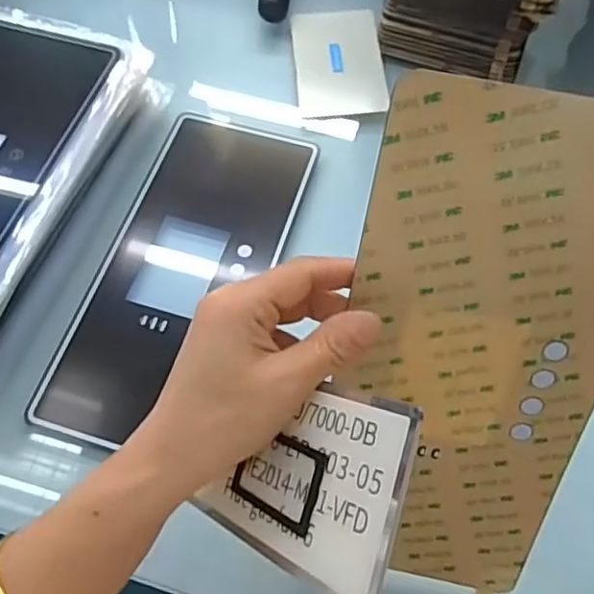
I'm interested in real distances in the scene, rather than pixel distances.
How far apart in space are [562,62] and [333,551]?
28.28 inches

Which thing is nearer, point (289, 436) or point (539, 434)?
point (289, 436)

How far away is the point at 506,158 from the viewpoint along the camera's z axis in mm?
250

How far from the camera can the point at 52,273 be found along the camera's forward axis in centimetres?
46.5

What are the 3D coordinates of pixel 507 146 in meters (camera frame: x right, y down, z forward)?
(0.083, -0.059, 0.247)

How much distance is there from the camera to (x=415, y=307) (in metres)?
0.297

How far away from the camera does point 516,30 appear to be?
54.3cm

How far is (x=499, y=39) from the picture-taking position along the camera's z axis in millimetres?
550

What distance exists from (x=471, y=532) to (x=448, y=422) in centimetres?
8.0

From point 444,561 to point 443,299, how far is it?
0.583 feet

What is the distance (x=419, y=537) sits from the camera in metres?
0.373

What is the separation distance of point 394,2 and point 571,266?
0.379 meters

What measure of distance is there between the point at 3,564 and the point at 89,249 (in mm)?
256

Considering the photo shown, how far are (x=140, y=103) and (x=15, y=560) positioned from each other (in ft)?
1.168

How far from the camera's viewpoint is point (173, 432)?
269 millimetres

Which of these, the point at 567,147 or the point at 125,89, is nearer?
the point at 567,147

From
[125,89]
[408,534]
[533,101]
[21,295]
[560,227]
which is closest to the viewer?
[533,101]

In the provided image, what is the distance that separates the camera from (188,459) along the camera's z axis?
0.870 feet

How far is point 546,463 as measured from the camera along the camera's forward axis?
0.337 m

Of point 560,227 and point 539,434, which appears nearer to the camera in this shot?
point 560,227

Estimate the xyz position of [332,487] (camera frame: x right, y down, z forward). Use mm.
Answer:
(14, 77, 256)

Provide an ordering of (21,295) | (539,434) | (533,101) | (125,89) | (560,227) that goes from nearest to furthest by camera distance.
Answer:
(533,101)
(560,227)
(539,434)
(21,295)
(125,89)

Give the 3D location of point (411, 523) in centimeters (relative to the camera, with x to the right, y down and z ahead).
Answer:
(6.6, 13.1, 37.0)
